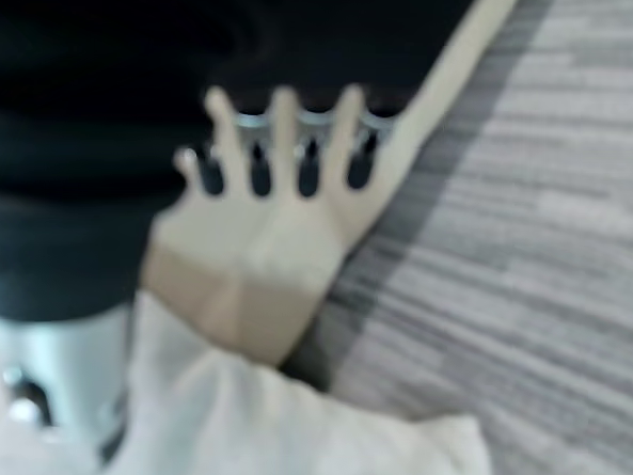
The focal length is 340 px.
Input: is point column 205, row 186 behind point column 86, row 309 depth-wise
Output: yes
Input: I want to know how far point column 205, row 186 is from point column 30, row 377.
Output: about 10.9 centimeters
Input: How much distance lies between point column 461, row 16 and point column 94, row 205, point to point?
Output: about 11.6 centimeters
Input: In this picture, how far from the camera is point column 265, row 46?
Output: about 9.3 centimeters
